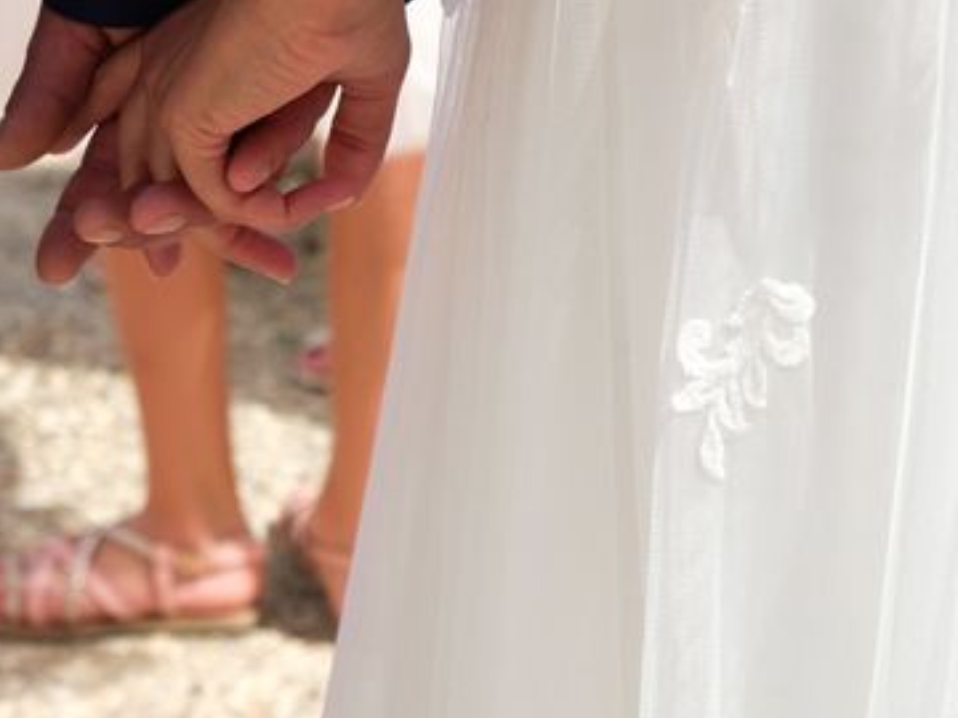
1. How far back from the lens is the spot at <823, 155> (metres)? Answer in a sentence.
The distance from the camera to the spot at <823, 155> is 1.67 metres.
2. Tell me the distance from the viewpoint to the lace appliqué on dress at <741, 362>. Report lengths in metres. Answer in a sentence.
From the lens, the lace appliqué on dress at <741, 362> is about 1.68 metres away.
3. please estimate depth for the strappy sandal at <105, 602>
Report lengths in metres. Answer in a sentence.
From the lens, the strappy sandal at <105, 602> is about 2.76 metres away.
